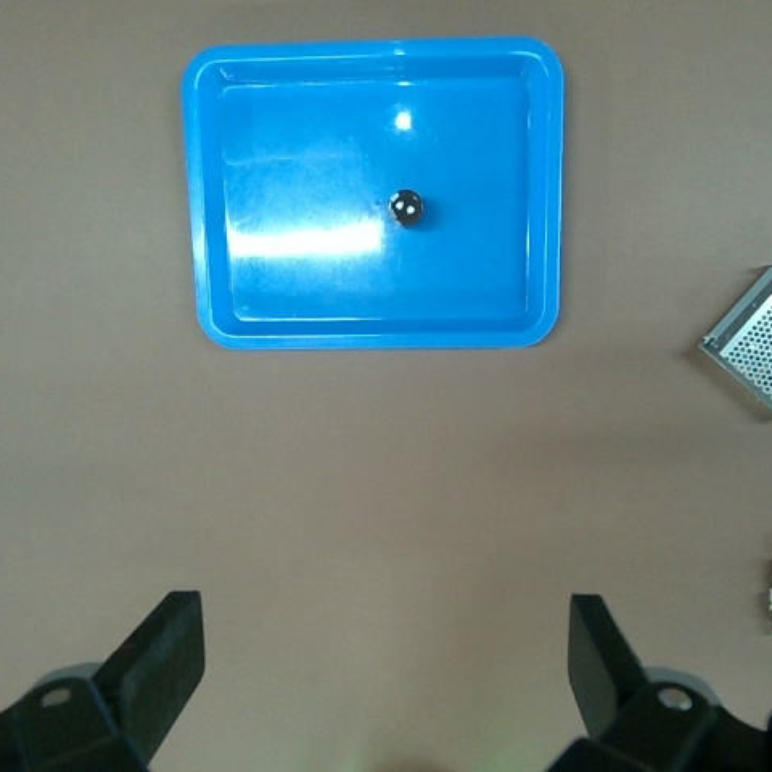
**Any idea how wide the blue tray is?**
About 33.4 centimetres

